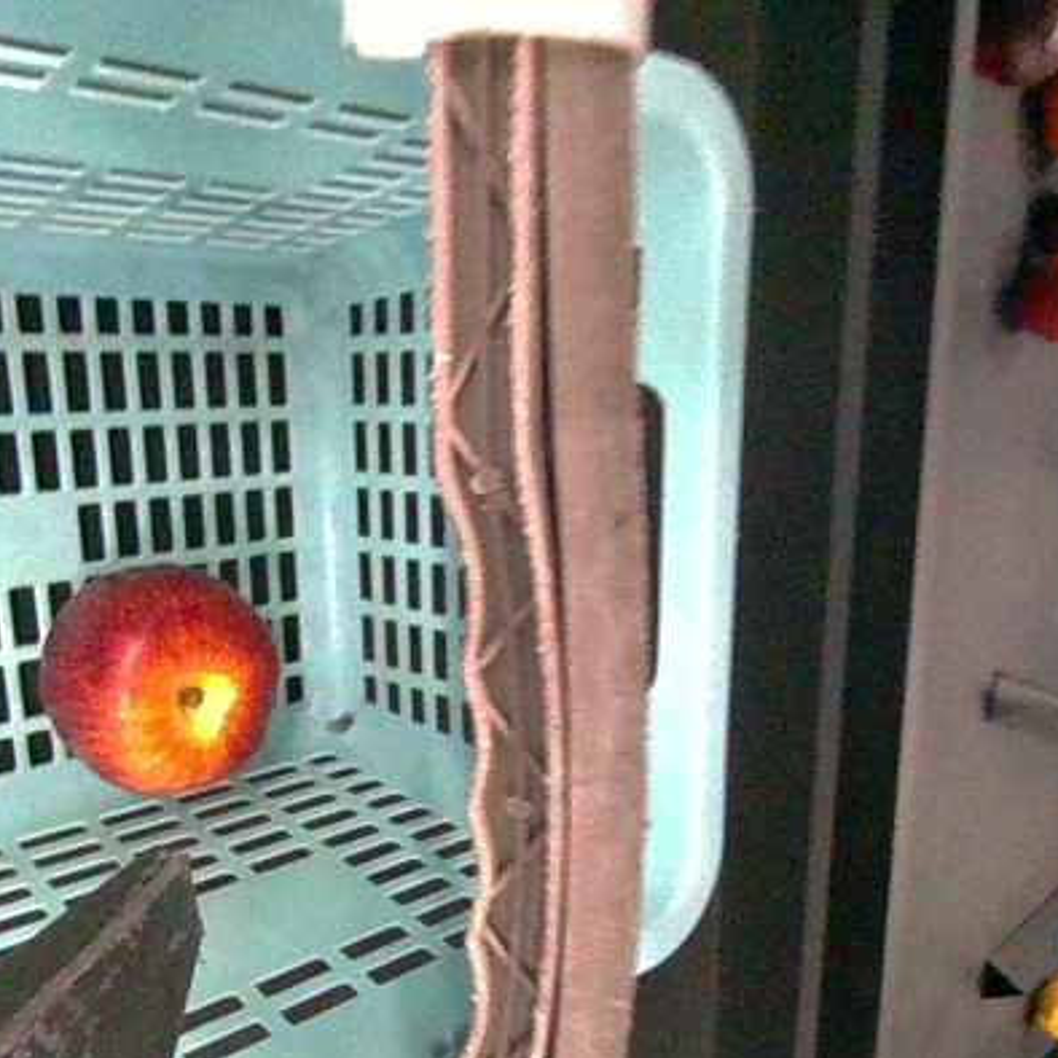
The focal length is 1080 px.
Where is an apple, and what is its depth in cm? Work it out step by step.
Pixel: (157, 664)
Edges: (41, 680), (277, 680)
Apparent size = 277 − 41 = 236 px
Actual size ≈ 8.3 cm
Distance from the camera = focal length × actual size ÷ apparent size = 1080 × 8.3 ÷ 236 = 38.0 cm
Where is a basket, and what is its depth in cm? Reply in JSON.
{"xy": [49, 288], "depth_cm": 36.7}
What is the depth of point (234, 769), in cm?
41.0
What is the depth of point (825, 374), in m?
0.632
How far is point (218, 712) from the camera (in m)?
0.390
